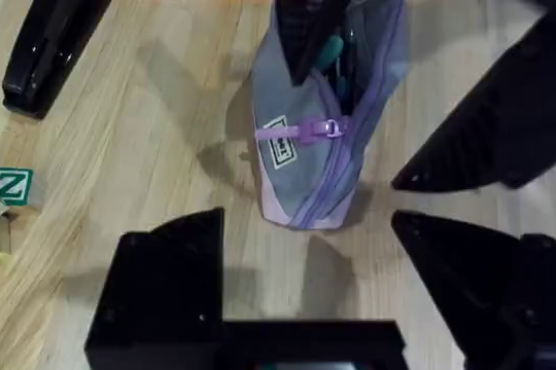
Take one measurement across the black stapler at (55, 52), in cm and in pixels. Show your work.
Physical size: about 5.4 cm
Endpoints: (20, 33), (75, 63)
Size in the image = sqrt((75 - 20)^2 + (63 - 33)^2) = 63 px
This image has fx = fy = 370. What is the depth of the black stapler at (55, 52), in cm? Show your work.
Depth = focal length * physical size / size in the image = 370 * 5.4 / 63 = 31.7 cm
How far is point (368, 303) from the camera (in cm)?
31.3
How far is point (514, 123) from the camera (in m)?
0.187
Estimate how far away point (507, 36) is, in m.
0.419
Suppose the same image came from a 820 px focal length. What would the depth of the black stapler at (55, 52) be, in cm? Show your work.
Depth = focal length * physical size / size in the image = 820 * 5.4 / 63 = 70.3 cm
